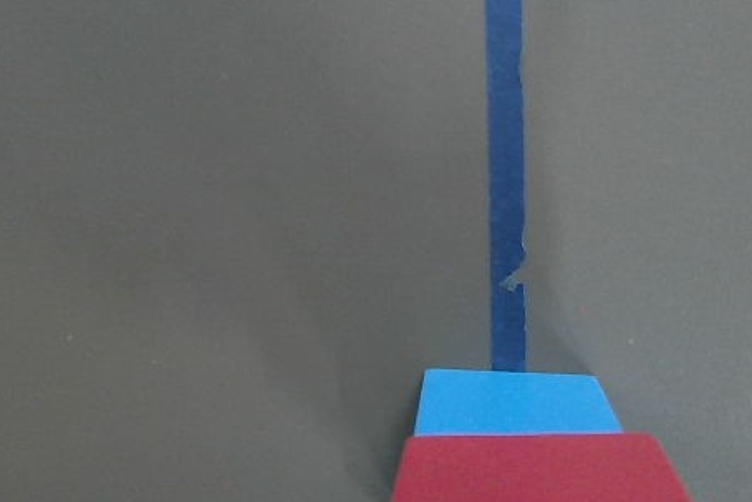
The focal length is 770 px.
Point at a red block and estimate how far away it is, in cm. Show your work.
Position in the image: (547, 499)
Endpoints: (393, 496), (688, 496)
Size in pixels = 688 − 393 = 295 px
True size ≈ 5.0 cm
Depth = focal length × true size ÷ size in pixels = 770 × 5.0 ÷ 295 = 13.1 cm
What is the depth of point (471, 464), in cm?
14.1
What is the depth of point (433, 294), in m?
0.21
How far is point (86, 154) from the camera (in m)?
0.21
